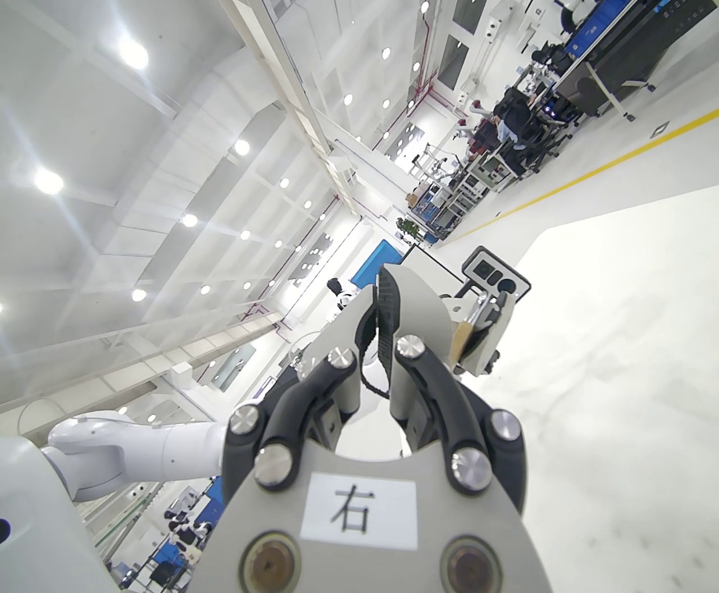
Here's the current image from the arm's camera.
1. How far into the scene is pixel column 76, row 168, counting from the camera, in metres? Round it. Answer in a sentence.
From where the picture was taken, pixel column 76, row 168 is about 2.66 m away.
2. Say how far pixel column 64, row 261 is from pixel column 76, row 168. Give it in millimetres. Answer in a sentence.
The direct distance between pixel column 64, row 261 and pixel column 76, row 168 works out to 1410 mm.
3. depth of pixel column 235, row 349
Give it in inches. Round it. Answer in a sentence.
Looking through the camera, pixel column 235, row 349 is about 263 in away.
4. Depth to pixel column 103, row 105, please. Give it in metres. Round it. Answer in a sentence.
Pixel column 103, row 105 appears at a camera distance of 2.52 m.
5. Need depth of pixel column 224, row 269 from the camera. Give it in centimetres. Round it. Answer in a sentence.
Looking through the camera, pixel column 224, row 269 is about 577 cm away.
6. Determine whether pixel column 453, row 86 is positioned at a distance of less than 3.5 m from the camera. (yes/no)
no
